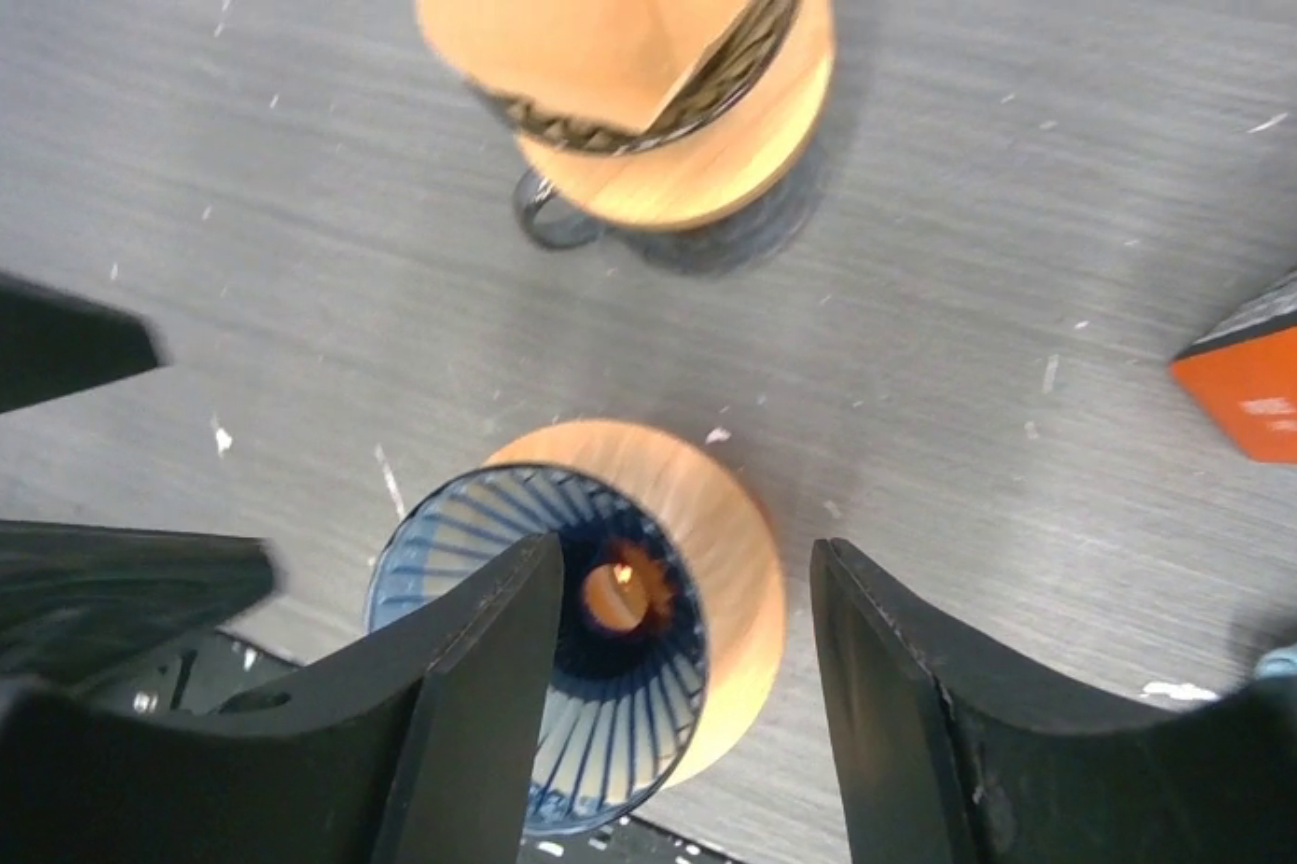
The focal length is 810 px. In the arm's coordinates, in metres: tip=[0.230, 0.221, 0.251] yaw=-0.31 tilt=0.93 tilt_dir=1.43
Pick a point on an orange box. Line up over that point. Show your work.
Orange box: at (1269, 372)
Going straight down, the gripper lands at: (757, 530)
Error right in the image ≈ 0.165 m
Error up in the image ≈ 0.051 m
Image right, in the arm's axes = (cos(yaw), sin(yaw)) = (cos(-0.31), sin(-0.31)) = (0.952, -0.305)
Image up, in the arm's axes = (-sin(yaw), cos(yaw)) = (0.305, 0.952)
Move = error right × image right + error up × image up = 0.165 × (0.952, -0.305) + 0.051 × (0.305, 0.952) = (0.173, -0.002) m
New position = tip + move = (0.230, 0.221) + (0.173, -0.002) = (0.403, 0.219) m
Distance to move = √(0.173² + (-0.002)²) = 0.173 m
Lined up before moving (within 0.02 m)? 0.173 ≥ 0.02, so no
